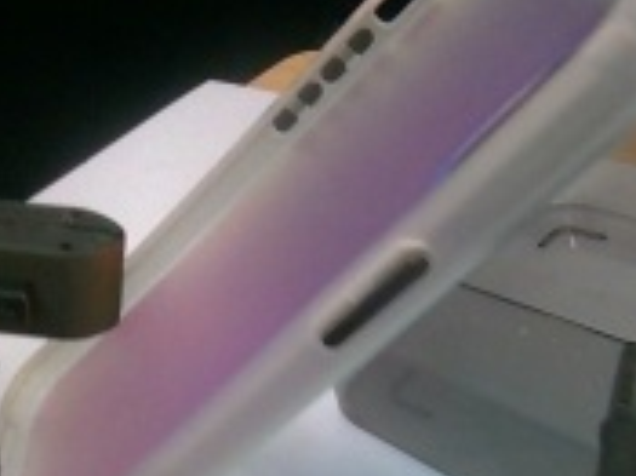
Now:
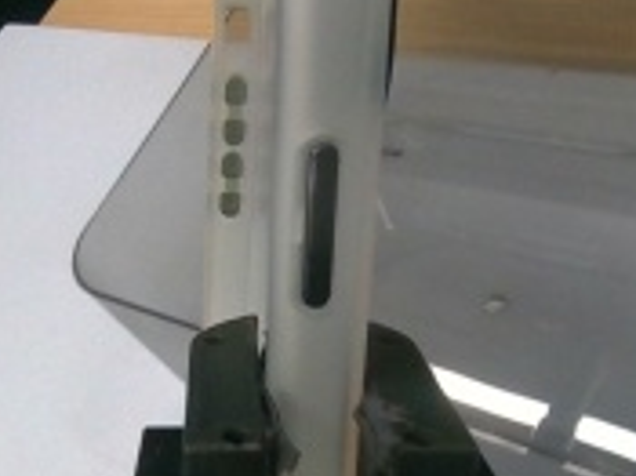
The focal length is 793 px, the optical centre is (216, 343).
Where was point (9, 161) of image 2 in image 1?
[184, 183]
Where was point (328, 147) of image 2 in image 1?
moved
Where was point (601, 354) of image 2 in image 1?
out of view
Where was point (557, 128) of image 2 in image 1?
out of view
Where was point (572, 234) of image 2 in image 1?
out of view
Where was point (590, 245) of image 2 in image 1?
out of view
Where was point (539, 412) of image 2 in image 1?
out of view
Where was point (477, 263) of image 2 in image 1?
out of view
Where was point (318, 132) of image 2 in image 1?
moved
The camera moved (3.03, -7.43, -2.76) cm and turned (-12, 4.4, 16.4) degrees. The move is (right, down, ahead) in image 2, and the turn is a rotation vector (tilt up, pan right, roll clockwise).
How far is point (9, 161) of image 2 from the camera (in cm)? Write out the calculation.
Match in image 1: (184, 183)
Lens distortion: small
Corrected for the turn = (184, 183) rotated by (12, -4.4, -16.4) degrees = (47, 26)
Disparity in y = 26 - 161 = -135 px
Pixels from centre = 26 - 343 = -317 px
Depth = (focal length * move down - pixels from centre * move ahead) / disparity = (793 * (-7.43) - (-317) * (-2.76)) / (-135) = (-5891.99 - 874.92) / (-135) = -6766.91 / (-135) = 50.1 cm
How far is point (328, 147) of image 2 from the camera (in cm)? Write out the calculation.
Match in image 1: it moved, so can't triangulate
Depth by eye: about 7.6 cm
